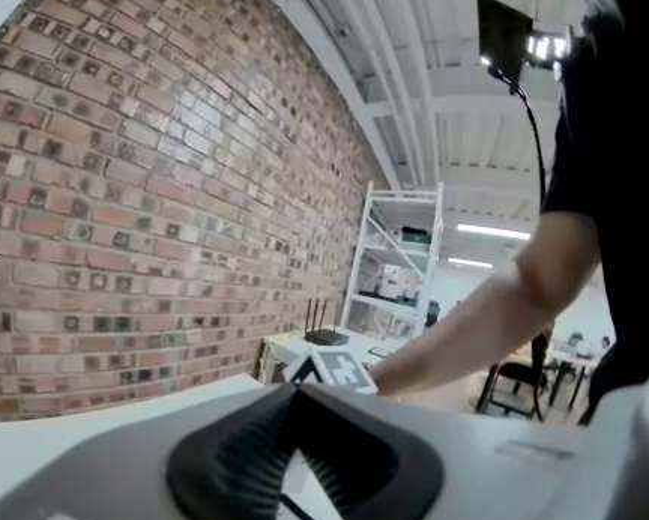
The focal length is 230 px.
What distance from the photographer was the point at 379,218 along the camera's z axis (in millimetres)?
2220

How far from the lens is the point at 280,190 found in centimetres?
104.6

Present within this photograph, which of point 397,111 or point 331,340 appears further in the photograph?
point 397,111

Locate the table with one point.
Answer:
(21, 447)

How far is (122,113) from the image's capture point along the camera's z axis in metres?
0.41

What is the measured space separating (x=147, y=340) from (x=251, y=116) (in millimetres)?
936

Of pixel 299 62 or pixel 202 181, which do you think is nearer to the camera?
pixel 202 181

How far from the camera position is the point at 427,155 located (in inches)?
95.43

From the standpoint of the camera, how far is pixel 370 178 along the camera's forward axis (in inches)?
88.52

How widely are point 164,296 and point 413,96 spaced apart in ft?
7.57

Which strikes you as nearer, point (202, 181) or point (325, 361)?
point (325, 361)

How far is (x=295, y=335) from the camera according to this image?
120.7 cm

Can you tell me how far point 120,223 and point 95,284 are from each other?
181 millimetres

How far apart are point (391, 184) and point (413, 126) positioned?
0.93 m

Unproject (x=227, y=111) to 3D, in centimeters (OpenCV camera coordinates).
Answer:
(-34.0, -56.6, 72.0)

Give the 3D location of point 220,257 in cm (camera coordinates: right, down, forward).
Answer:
(-38.1, -1.1, 77.2)

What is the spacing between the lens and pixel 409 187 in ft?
9.93

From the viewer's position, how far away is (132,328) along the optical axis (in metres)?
0.49
